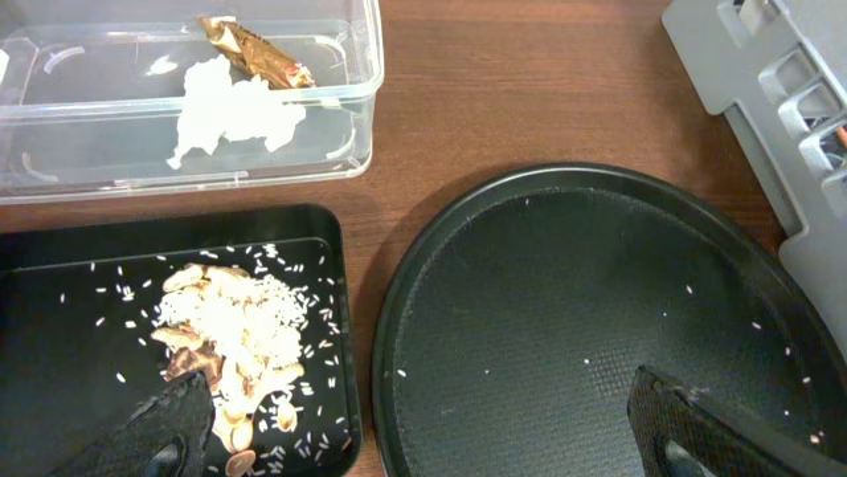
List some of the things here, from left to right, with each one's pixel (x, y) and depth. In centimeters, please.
black rectangular tray: [78, 354], 29.4 cm
clear plastic container: [91, 92], 38.6 cm
white crumpled tissue: [215, 106], 27.6 cm
brown crumpled wrapper: [245, 49], 38.4 cm
black round tray: [514, 333], 33.4 cm
gray plastic basket: [776, 69], 39.9 cm

